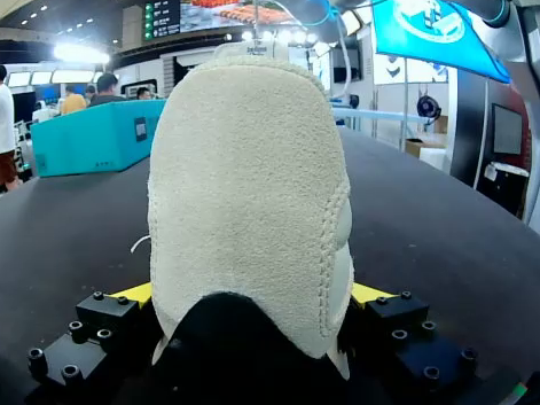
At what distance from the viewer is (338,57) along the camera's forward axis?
4774mm

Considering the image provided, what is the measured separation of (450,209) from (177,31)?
6.663 metres

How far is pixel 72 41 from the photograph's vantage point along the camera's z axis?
11.933 feet

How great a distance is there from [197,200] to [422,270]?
17.6cm

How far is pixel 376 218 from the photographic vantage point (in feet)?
0.783

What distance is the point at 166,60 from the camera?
17.225 feet

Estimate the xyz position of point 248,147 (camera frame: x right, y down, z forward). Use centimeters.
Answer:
(-0.5, -1.4, 5.9)

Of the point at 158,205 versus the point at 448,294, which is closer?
the point at 158,205

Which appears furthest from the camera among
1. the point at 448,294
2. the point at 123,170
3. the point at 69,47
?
the point at 69,47

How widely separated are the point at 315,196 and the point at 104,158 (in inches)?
19.36

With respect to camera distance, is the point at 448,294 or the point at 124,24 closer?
the point at 448,294

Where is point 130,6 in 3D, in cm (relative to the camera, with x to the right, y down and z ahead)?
(-365.2, -523.2, 404.3)

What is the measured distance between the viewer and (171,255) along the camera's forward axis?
6.3 cm

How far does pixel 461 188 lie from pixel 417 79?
3.694 metres

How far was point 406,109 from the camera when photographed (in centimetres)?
140.9

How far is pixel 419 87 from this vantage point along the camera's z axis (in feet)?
9.510

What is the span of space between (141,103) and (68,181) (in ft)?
0.804

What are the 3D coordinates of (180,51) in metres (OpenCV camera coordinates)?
(-2.321, -4.007, 5.199)

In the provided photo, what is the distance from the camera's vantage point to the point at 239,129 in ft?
0.194

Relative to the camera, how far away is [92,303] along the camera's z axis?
63mm

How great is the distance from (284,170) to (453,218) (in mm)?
273

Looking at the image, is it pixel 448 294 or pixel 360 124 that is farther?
pixel 360 124

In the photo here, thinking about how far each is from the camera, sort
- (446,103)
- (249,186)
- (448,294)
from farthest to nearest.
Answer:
(446,103) → (448,294) → (249,186)
